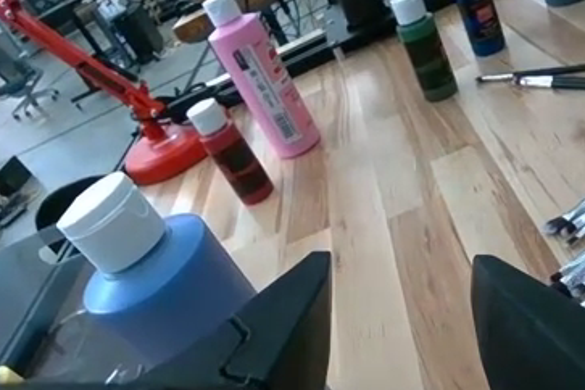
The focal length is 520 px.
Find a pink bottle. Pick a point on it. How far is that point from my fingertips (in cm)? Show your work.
Where the fingertips would meet: pixel (411, 286), depth ≈ 11.0 cm
Pink bottle: pixel (239, 39), depth ≈ 45.8 cm
Forward = object depth - fingertip depth = 45.8 - 11.0 = 34.8 cm
Right of the fingertips ≈ -11.9 cm
Down from the fingertips ≈ -15.6 cm
Distance = √(forward² + right² + down²) = √(34.8² + (-11.9)² + (-15.6)²) = 40.0 cm
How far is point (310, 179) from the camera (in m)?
0.48
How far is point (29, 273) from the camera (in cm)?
47.4
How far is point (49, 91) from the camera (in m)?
5.57
